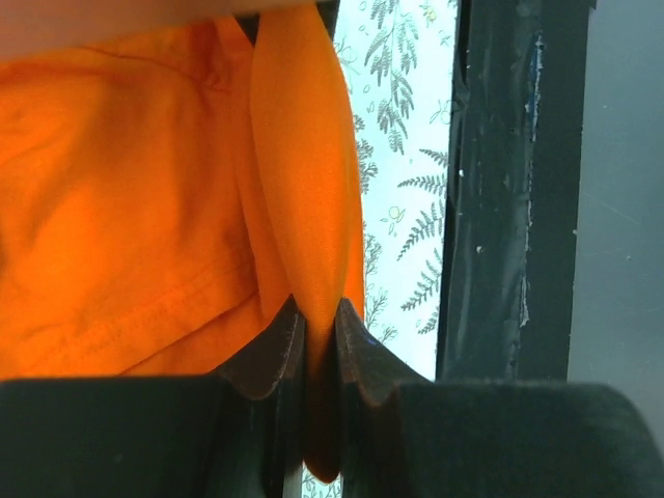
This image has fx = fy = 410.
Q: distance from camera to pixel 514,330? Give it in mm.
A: 280 mm
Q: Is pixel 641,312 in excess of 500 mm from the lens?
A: no
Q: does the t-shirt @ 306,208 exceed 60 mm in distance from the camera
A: yes
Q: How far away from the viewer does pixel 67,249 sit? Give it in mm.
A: 161 mm
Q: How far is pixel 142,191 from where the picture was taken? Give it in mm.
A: 175 mm
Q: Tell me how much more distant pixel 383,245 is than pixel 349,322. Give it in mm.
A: 124 mm
